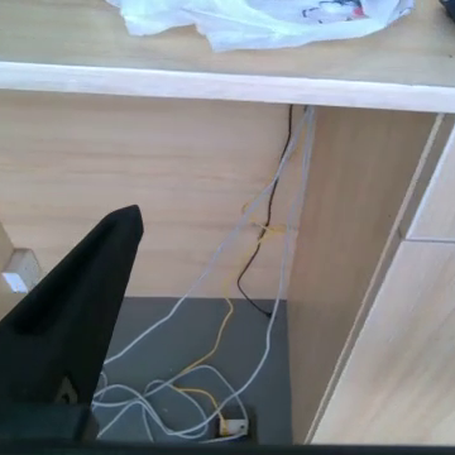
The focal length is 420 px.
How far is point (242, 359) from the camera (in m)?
1.134
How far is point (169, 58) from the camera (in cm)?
26.6
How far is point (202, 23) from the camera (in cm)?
24.9
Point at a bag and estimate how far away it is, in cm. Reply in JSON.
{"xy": [242, 24], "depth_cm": 25.0}
